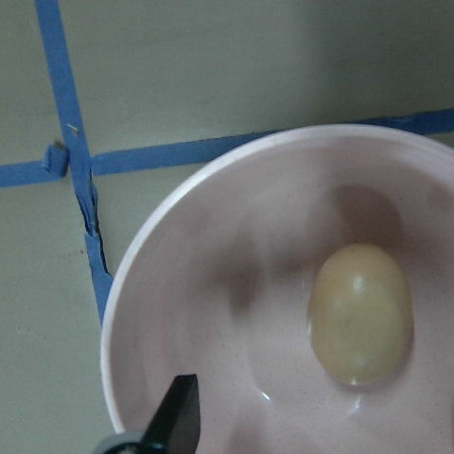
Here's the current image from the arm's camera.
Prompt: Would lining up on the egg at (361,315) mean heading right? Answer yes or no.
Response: yes

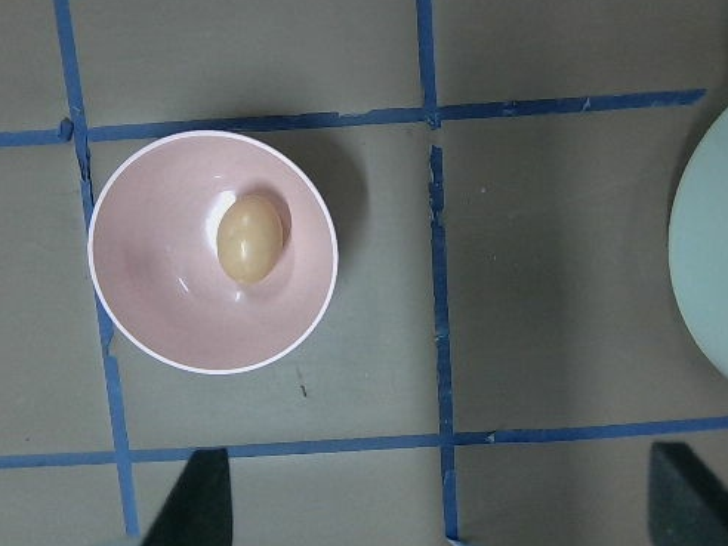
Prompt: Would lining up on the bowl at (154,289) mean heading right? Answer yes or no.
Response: no

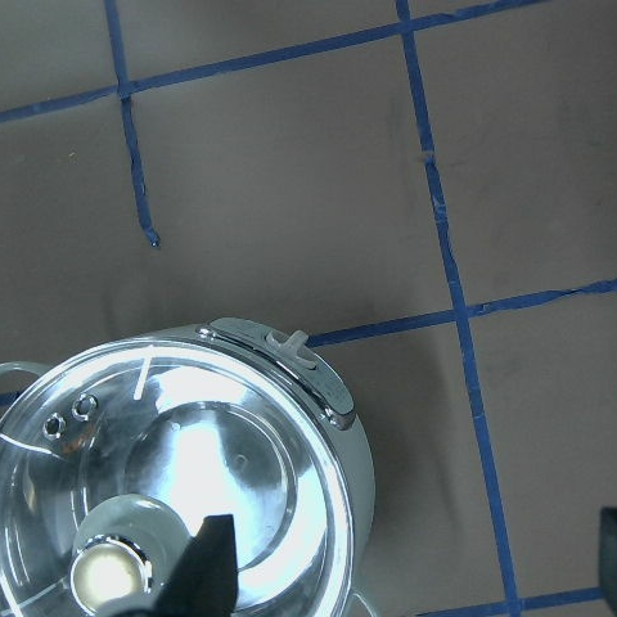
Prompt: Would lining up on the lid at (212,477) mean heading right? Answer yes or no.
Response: no

